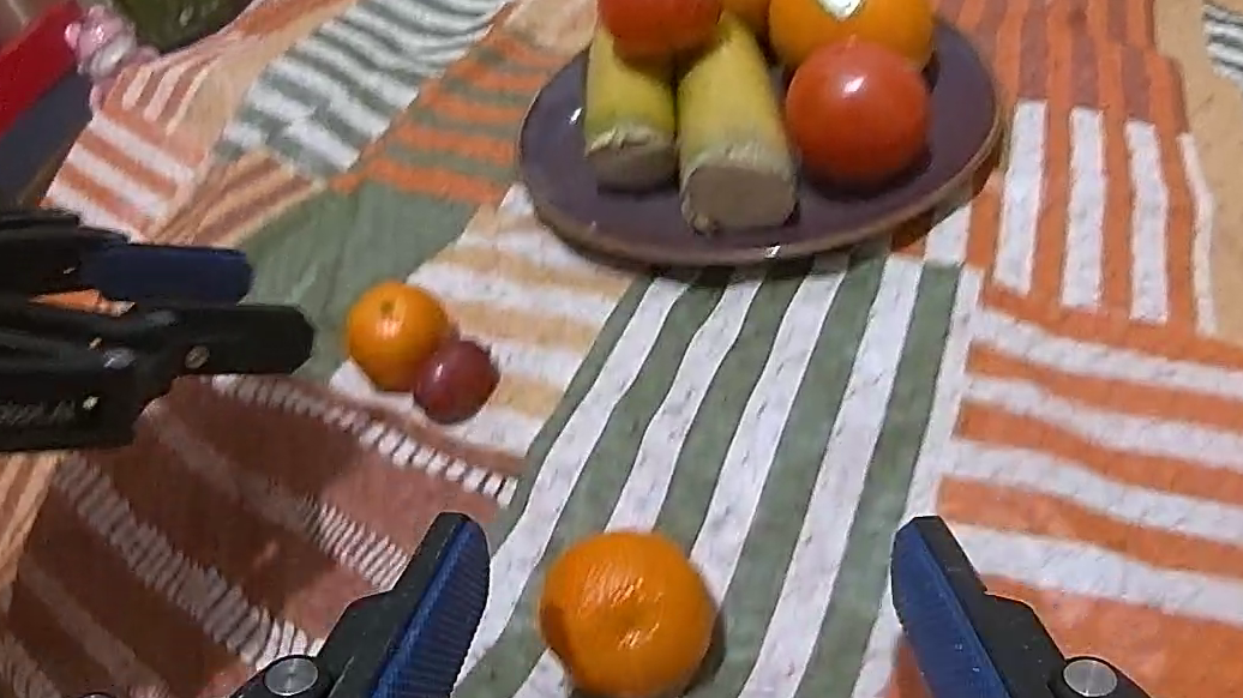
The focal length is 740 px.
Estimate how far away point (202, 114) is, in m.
0.36
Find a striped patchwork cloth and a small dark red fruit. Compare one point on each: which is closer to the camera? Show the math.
Striped patchwork cloth: at (1170, 368), depth ≈ 19.1 cm
Small dark red fruit: at (456, 379), depth ≈ 21.5 cm
Compare the depths: 19.1 < 21.5
Closer: striped patchwork cloth
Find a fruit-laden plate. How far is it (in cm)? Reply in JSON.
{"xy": [636, 227], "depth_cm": 25.6}
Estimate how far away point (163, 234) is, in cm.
32.9
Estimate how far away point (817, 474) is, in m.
0.18
